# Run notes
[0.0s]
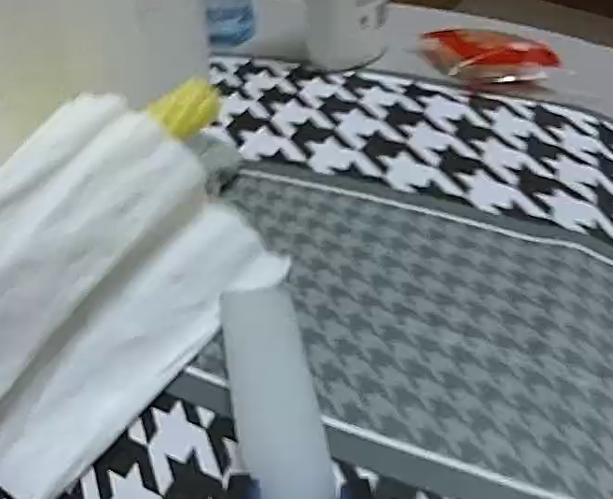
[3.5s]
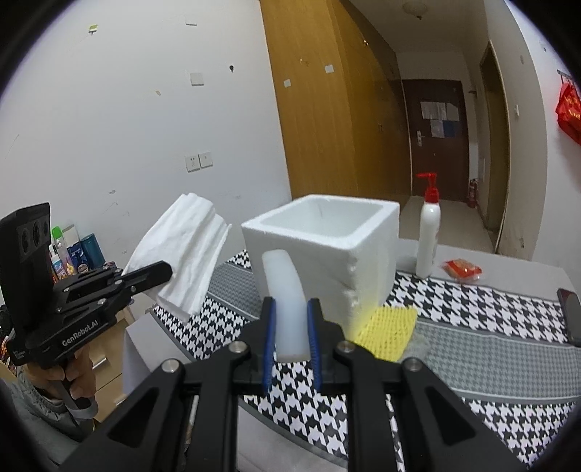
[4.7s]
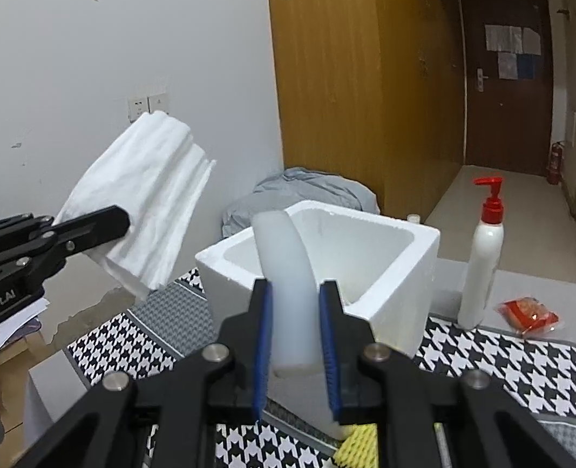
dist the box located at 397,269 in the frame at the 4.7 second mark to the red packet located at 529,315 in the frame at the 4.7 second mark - 25.9 centimetres
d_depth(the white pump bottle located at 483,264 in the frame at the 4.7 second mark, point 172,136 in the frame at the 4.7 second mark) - 12.9 centimetres
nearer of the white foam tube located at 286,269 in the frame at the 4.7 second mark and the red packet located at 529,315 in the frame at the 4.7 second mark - The white foam tube
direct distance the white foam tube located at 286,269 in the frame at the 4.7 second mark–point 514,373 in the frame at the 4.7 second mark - 34.9 centimetres
